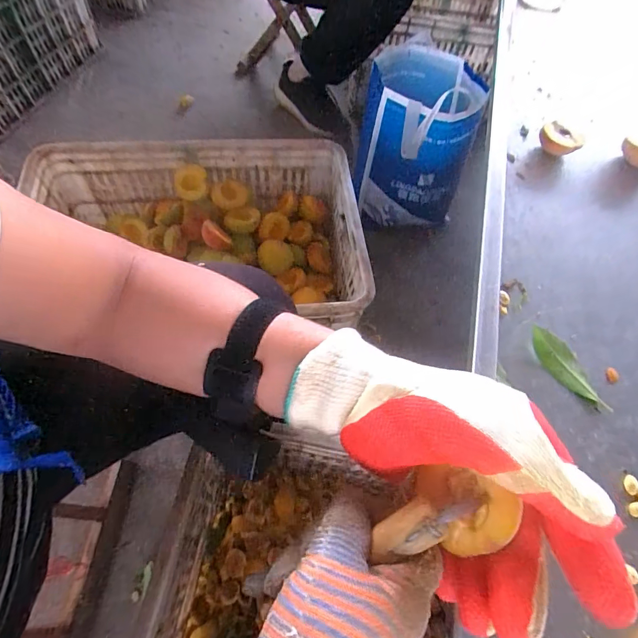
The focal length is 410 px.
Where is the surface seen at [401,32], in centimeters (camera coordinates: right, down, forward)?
(21.9, -75.7, 107.9)

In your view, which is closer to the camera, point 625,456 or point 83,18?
point 625,456

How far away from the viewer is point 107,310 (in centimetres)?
26.5

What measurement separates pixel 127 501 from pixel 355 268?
54.3cm

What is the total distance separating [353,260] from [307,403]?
42.7 cm

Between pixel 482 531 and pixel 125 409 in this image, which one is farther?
pixel 125 409

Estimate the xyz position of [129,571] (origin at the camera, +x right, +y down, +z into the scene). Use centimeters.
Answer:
(-30.2, 40.3, 65.2)

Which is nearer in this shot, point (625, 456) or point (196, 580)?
point (625, 456)

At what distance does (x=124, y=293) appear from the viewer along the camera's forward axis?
265mm

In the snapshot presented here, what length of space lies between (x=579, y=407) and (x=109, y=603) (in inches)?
27.72

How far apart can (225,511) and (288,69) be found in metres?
1.224

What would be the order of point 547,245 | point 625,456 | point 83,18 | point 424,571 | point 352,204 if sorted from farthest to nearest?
point 83,18
point 352,204
point 547,245
point 625,456
point 424,571

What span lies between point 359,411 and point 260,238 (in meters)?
0.583

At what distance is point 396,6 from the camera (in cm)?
125.1

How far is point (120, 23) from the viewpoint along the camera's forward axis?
1.433 m

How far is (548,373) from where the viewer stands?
0.417 m

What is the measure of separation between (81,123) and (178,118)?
290mm

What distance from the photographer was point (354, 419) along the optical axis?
0.761ft

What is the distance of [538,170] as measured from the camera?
1.901ft

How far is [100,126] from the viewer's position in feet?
4.240

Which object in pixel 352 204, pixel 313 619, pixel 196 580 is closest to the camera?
pixel 313 619

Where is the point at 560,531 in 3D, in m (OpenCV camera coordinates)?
(0.118, 0.104, 0.200)

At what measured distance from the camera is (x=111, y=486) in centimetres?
68.1
